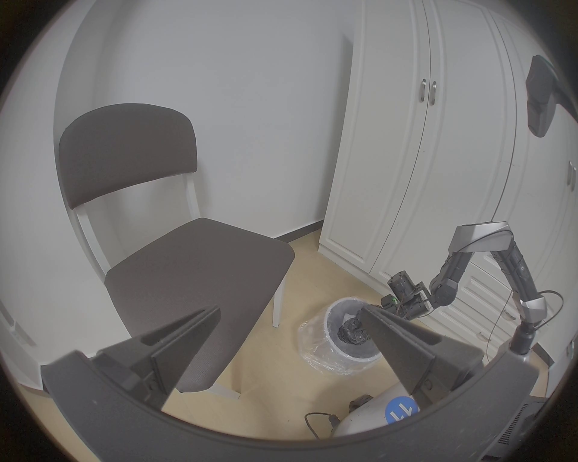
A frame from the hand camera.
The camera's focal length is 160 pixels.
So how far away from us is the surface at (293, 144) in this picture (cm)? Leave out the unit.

80.6

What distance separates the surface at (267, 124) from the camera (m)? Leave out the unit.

0.649

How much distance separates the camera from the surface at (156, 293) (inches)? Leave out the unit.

8.9

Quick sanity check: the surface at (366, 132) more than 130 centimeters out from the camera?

no

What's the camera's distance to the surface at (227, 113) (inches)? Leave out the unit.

20.2

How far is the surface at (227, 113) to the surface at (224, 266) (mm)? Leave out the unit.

603

